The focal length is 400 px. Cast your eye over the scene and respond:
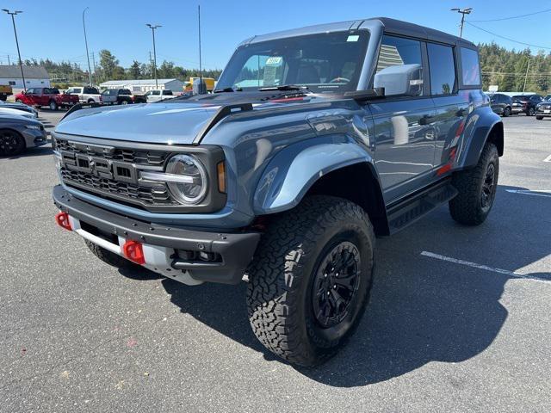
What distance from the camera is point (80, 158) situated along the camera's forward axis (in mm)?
2447

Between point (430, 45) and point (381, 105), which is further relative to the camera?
point (430, 45)

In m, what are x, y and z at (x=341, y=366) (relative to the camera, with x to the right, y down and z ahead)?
(0.39, 0.95, 2.39)

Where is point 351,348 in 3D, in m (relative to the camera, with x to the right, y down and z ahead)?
(0.48, 0.90, 2.56)

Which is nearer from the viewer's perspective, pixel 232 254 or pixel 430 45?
pixel 232 254

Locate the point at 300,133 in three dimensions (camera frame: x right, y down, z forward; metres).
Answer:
(0.13, -0.39, 2.19)

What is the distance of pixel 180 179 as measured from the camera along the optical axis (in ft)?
6.30

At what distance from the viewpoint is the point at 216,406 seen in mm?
2062

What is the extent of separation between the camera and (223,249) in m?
1.88

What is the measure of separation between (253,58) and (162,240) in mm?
2311

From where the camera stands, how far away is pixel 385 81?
2613 millimetres

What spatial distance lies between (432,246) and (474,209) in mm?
830

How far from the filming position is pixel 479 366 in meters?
2.36

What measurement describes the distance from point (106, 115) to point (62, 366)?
1.50 metres

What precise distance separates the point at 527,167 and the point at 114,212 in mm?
9531

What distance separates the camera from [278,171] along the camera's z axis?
2035 millimetres

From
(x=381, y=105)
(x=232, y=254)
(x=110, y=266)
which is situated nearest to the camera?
(x=232, y=254)

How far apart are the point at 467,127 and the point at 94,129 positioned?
148 inches

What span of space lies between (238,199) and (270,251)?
36 centimetres

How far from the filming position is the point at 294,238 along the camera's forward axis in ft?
6.82

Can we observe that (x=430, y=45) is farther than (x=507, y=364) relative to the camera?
Yes

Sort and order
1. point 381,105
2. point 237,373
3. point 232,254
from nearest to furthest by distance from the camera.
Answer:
point 232,254 < point 237,373 < point 381,105

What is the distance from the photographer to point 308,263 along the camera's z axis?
208cm
